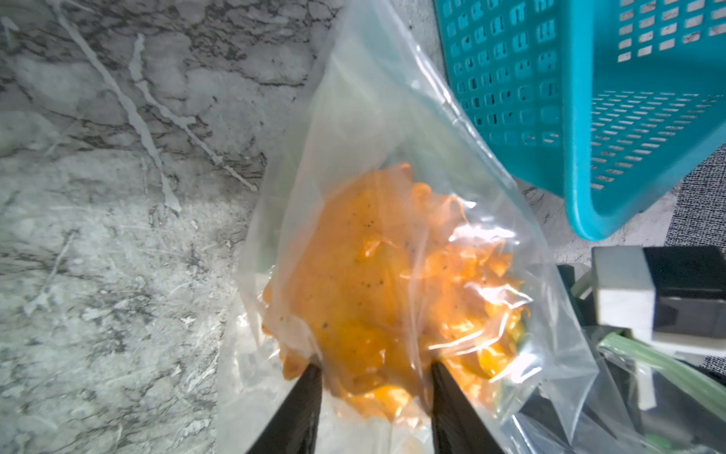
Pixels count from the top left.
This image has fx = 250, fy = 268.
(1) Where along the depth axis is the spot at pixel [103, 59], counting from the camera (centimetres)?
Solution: approximately 10.7 cm
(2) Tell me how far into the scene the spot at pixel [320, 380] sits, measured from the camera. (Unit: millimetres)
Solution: approximately 86 mm
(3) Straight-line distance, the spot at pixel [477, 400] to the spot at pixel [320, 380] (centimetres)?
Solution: approximately 6.0 cm
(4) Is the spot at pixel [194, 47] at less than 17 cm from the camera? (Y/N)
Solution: Y
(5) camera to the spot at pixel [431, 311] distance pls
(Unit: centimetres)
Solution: approximately 8.8 cm
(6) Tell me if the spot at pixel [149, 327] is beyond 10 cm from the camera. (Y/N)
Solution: Y
